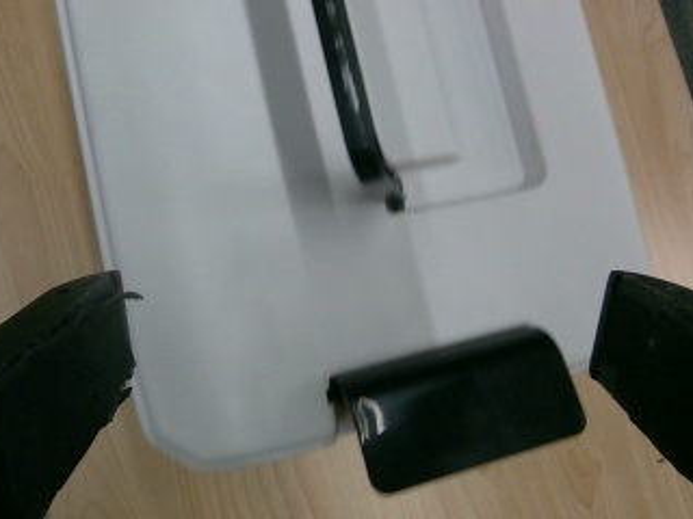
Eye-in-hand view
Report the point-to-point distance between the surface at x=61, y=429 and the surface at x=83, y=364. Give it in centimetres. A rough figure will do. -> 1
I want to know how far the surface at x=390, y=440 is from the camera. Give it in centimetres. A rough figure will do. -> 12
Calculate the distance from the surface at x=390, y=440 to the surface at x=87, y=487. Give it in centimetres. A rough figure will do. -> 21
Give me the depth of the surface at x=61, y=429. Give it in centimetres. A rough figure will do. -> 7
